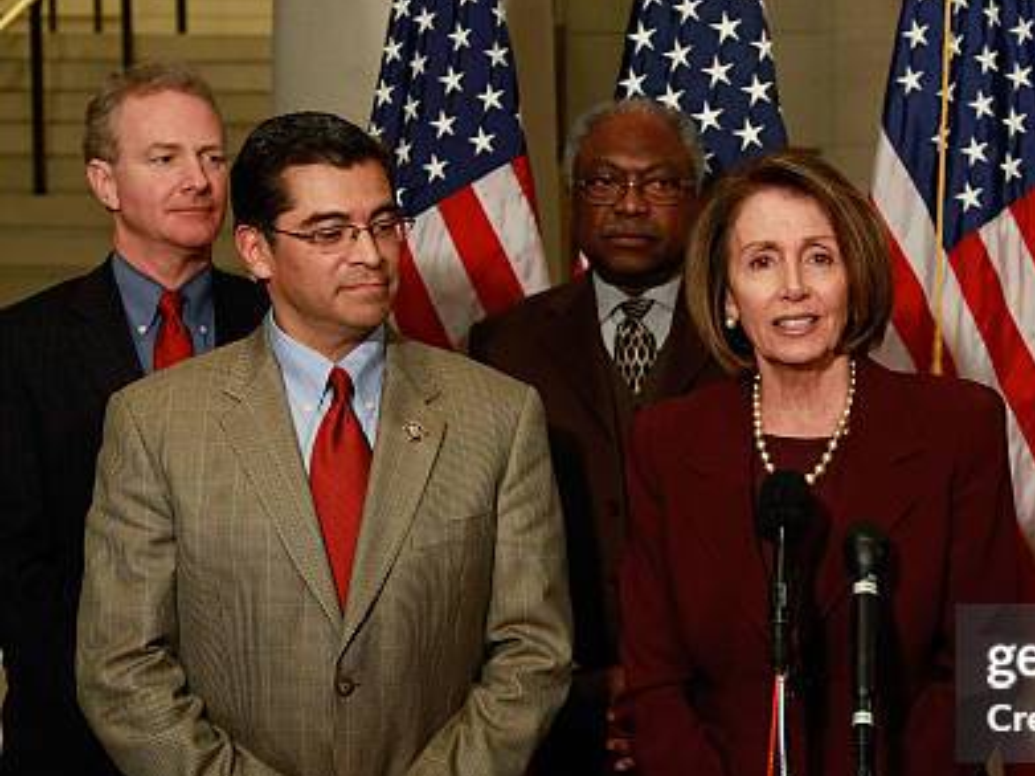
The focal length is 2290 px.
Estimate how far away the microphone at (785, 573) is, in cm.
247.9
